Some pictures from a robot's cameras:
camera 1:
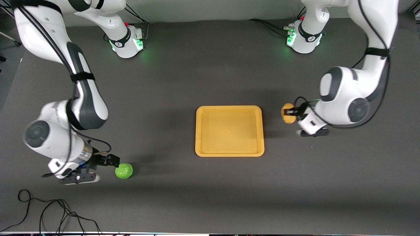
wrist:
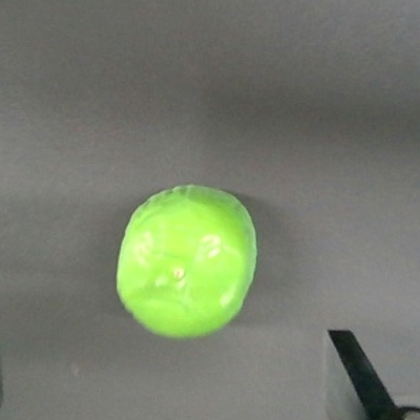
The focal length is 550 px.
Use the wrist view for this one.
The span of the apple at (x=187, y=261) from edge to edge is 6.1 centimeters.
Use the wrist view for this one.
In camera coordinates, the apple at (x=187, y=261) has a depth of 23.8 centimeters.
